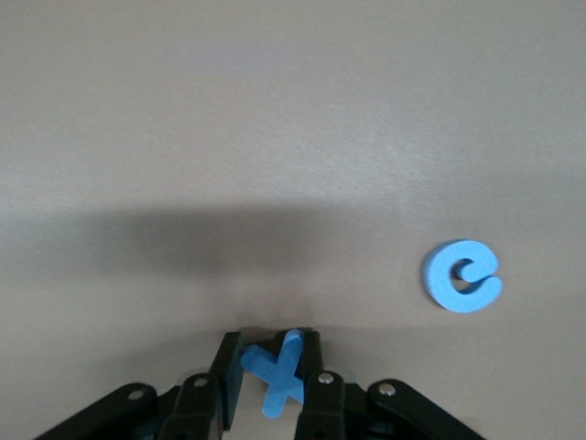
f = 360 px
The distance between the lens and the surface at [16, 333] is 15.4 centimetres.
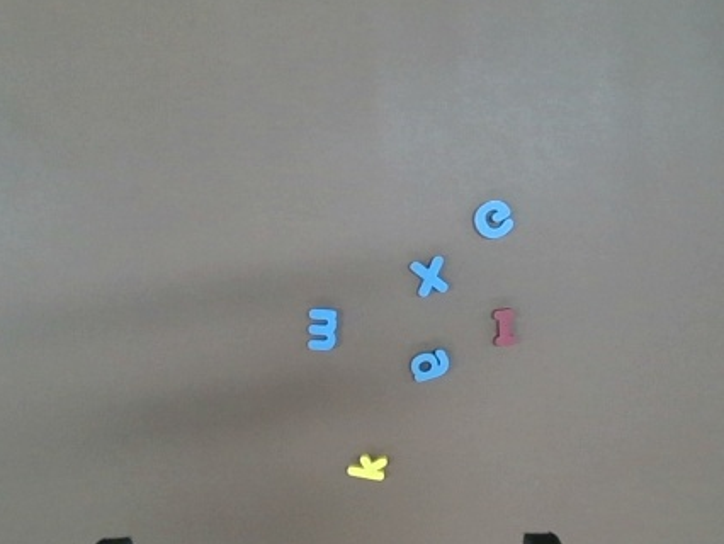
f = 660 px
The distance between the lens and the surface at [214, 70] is 56.4 centimetres.
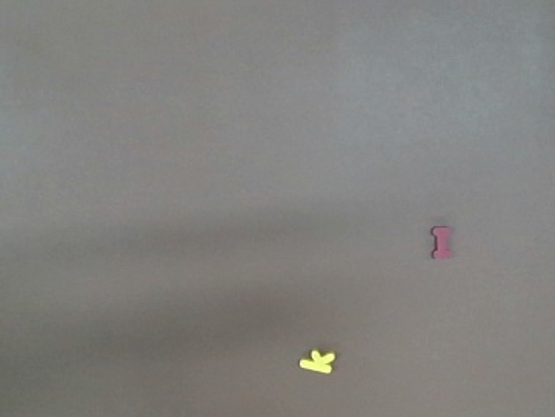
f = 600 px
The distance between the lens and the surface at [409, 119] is 58.4 centimetres.
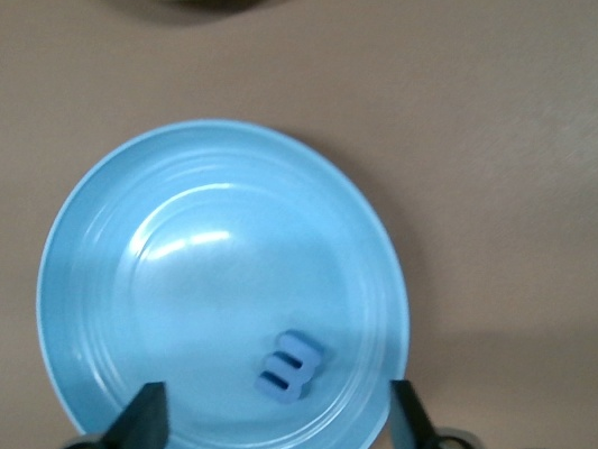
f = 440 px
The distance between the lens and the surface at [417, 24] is 21.6 centimetres.
